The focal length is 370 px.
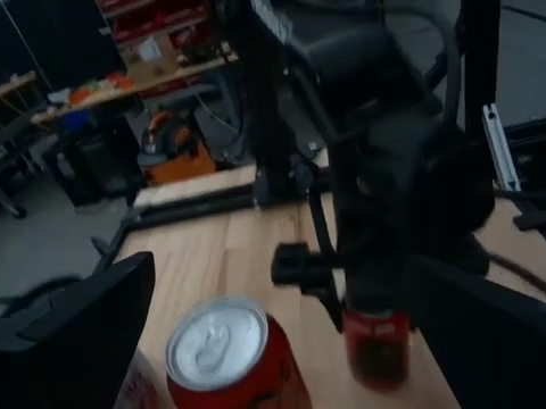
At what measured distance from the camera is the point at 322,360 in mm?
449

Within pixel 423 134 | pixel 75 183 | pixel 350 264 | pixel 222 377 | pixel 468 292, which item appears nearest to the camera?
pixel 468 292

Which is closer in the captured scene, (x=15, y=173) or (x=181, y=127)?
(x=181, y=127)

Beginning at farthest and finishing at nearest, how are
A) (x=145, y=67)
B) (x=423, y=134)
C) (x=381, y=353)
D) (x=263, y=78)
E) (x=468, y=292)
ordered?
(x=145, y=67)
(x=263, y=78)
(x=381, y=353)
(x=423, y=134)
(x=468, y=292)

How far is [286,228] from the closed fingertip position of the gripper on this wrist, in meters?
0.567

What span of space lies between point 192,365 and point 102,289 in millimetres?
111

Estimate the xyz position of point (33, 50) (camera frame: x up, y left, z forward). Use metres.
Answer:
(1.652, 2.564, 3.760)

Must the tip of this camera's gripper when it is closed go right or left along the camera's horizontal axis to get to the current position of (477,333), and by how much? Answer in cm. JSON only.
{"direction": "right", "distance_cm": 4.0}

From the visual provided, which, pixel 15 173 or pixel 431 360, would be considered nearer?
pixel 431 360

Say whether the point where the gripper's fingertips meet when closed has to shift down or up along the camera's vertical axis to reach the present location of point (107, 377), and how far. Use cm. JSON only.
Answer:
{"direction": "down", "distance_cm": 1.8}

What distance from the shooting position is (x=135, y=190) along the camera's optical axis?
2.602 meters

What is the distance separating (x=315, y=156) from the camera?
0.835 meters

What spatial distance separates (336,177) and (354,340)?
169 mm

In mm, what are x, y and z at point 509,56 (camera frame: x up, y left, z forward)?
(1160, -1838, 2985)

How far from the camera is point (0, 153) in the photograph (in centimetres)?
333.3

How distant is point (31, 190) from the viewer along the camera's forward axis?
3492 mm

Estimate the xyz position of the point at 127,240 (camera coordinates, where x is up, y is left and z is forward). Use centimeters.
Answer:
(-7.9, 32.0, 79.0)

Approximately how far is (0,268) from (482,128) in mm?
2924

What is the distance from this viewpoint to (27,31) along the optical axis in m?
3.711

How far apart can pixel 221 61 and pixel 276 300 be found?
7.523 feet

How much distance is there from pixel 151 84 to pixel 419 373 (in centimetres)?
256.5

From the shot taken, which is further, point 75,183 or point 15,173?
point 15,173

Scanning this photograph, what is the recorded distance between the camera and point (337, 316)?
1.210 ft

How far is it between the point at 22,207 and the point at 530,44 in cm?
449.7

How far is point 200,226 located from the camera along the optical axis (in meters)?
0.756

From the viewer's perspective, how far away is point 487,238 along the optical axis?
54.0 centimetres

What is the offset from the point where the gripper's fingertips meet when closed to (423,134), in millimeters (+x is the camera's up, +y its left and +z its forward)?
(59, -82, 103)
